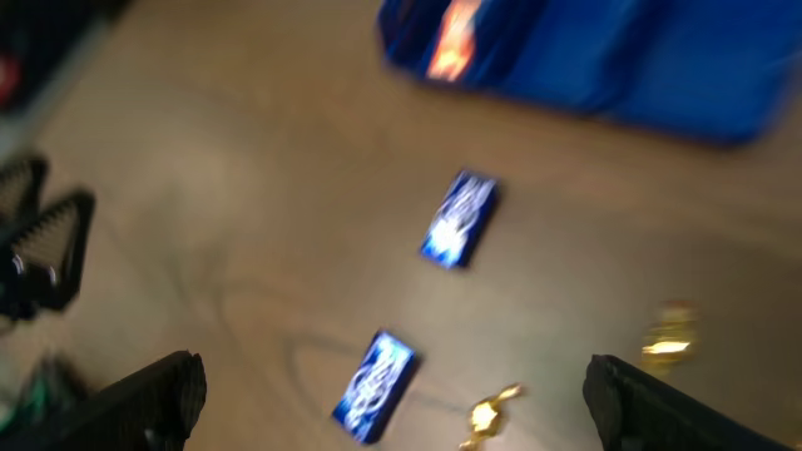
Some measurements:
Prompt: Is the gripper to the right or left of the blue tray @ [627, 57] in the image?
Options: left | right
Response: left

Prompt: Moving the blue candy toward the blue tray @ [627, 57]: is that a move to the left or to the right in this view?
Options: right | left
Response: right

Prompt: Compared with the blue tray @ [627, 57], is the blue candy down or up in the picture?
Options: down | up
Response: down

